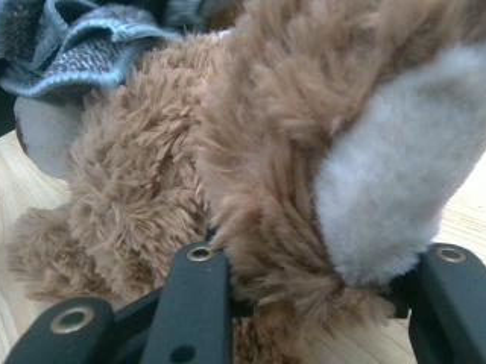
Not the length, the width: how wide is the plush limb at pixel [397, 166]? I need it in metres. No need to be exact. roughly 0.02 metres
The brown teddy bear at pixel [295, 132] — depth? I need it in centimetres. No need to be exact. Estimated at 7 centimetres.
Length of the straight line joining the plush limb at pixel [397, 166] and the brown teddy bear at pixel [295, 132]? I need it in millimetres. 20 millimetres
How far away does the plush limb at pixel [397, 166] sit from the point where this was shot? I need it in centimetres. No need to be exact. I'd estimate 6 centimetres.
